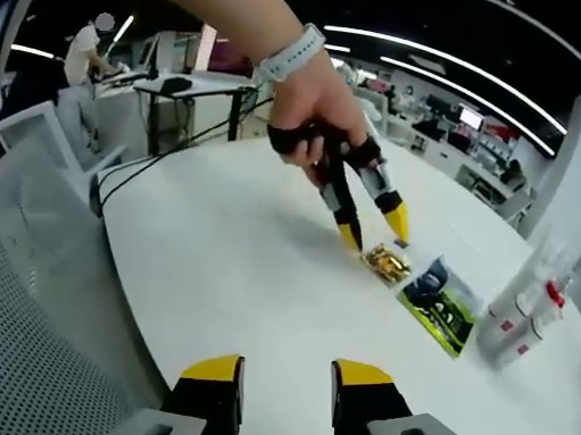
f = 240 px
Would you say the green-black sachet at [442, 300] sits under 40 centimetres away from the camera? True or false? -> True
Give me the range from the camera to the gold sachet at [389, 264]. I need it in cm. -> 30.5
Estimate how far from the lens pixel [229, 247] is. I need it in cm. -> 27.0
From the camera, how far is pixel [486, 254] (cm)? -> 42.5
